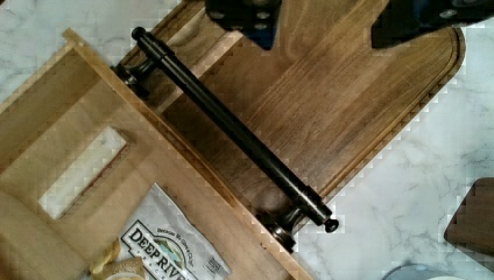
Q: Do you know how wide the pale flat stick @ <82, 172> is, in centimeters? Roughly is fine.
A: 3
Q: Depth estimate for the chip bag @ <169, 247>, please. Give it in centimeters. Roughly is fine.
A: 39
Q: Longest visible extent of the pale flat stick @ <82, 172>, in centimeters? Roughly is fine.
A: 11
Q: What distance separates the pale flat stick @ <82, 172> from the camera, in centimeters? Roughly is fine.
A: 39
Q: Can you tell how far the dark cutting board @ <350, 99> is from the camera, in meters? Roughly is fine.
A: 0.44
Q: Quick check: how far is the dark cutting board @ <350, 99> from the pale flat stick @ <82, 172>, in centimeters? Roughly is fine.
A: 32
